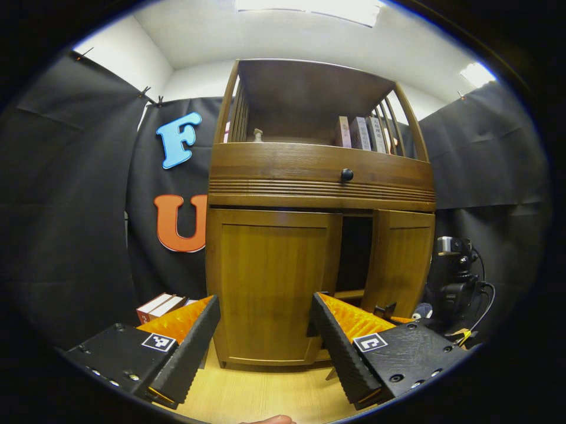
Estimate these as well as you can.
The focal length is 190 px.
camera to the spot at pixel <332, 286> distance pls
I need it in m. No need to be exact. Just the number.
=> 0.36
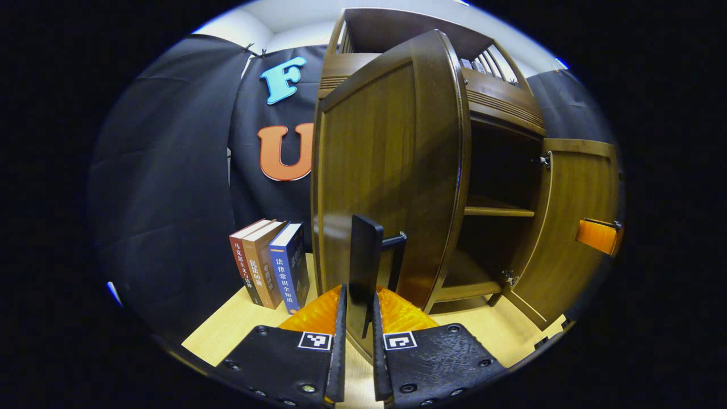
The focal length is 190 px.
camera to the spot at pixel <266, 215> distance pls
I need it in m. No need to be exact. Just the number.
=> 0.76
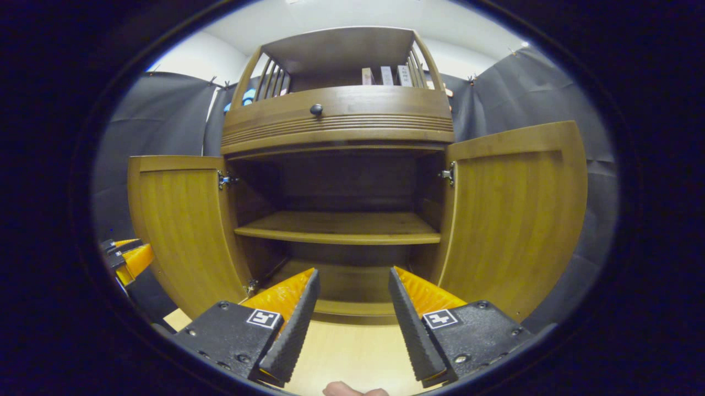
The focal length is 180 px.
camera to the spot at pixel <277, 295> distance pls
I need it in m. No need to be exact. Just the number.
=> 0.09
